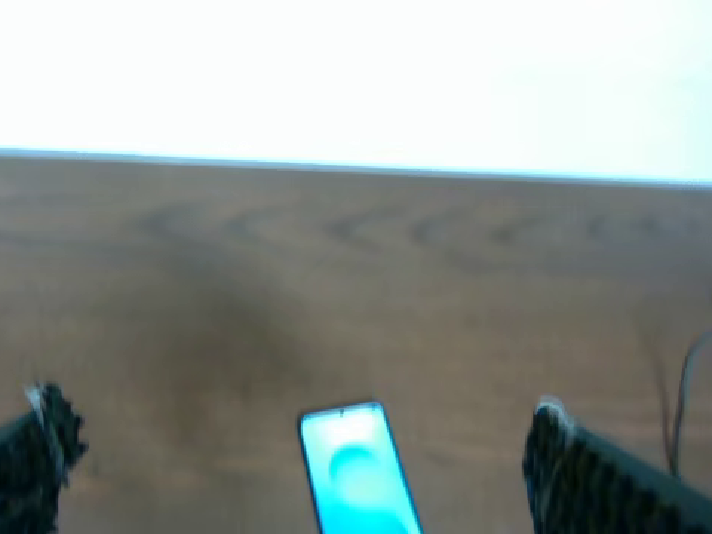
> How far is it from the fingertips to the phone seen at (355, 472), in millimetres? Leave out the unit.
303
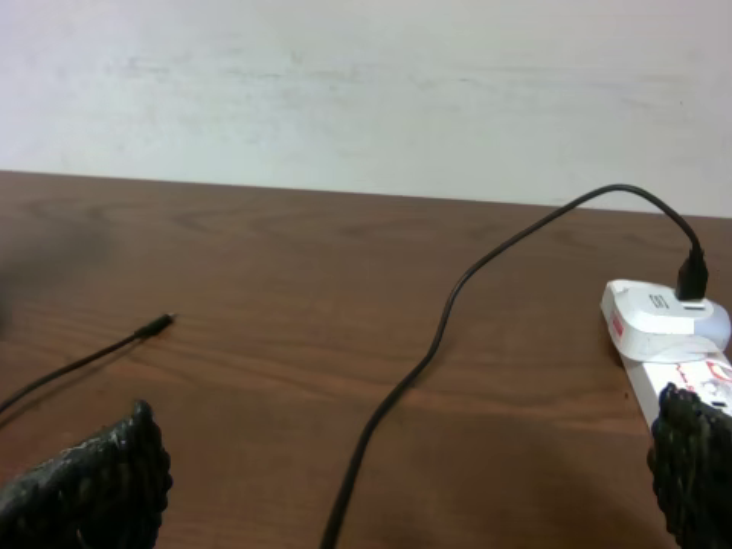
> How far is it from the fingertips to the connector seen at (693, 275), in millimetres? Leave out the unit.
297
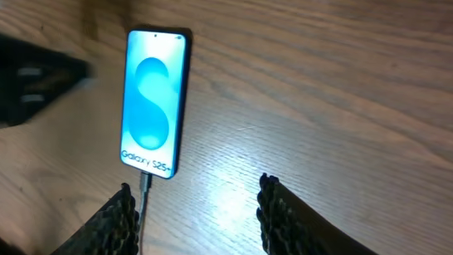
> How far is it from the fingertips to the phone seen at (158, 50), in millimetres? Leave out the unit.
209
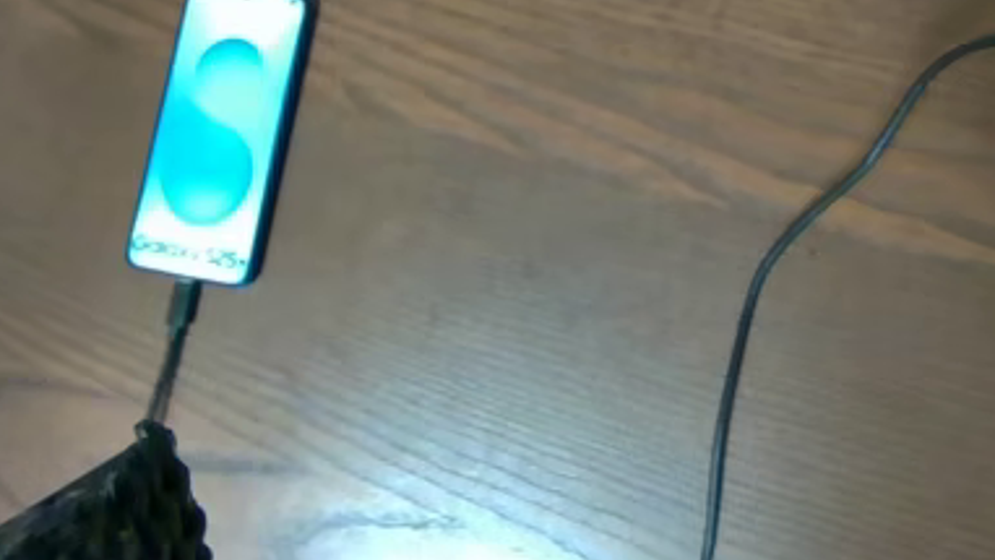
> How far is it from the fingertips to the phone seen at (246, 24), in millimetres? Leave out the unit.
416
